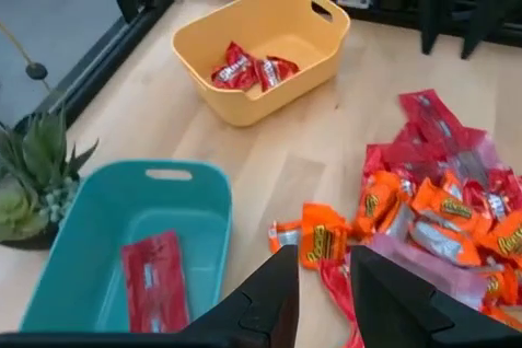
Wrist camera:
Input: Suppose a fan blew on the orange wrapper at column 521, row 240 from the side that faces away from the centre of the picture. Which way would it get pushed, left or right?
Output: left
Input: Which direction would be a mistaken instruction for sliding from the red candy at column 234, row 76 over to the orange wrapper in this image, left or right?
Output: left
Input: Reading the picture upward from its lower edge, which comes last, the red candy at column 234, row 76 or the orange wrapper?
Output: the red candy
